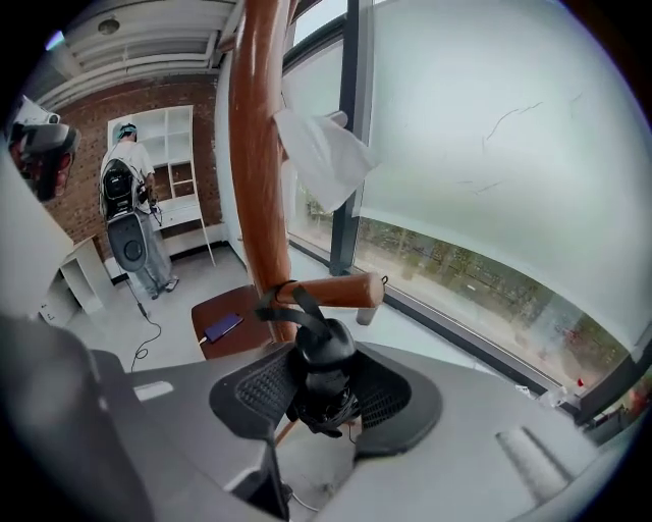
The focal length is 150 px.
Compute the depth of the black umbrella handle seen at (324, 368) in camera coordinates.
78 millimeters
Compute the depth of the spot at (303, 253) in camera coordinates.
1154 millimeters
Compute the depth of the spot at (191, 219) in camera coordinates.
1261 millimeters
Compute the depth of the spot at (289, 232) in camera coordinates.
1421 millimeters
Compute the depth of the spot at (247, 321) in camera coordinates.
560 millimeters
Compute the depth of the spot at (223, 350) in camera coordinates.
434 millimeters
